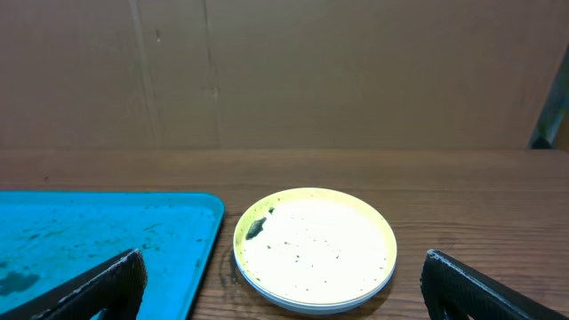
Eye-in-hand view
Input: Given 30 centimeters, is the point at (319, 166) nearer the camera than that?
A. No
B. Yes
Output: A
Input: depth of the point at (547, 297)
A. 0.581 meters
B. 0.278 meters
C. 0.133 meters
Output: B
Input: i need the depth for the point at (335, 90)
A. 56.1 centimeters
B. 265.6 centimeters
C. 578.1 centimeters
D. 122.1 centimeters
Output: A
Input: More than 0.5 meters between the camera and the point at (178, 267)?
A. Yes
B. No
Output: B
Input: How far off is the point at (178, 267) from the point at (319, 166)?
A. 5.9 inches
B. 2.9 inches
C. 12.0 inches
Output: C
